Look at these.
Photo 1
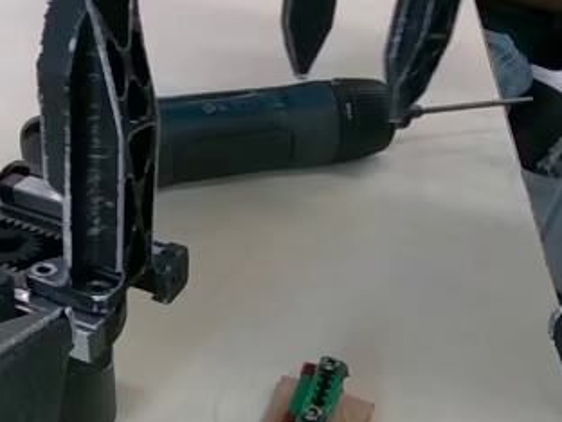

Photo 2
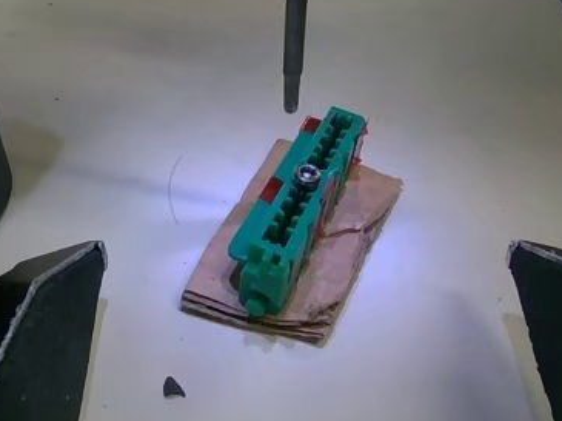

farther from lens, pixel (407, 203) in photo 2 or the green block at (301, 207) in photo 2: Pixel (407, 203) in photo 2.
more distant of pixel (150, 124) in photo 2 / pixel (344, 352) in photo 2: Pixel (150, 124) in photo 2.
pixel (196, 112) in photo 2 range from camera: 14.9 centimeters.
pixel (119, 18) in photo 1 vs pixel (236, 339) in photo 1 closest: Pixel (119, 18) in photo 1.
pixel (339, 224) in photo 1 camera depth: 29.8 centimeters.
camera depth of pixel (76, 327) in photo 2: 8.2 centimeters.
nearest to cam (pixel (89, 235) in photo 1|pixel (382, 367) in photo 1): Pixel (89, 235) in photo 1.
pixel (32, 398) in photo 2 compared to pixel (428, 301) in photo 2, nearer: Pixel (32, 398) in photo 2.
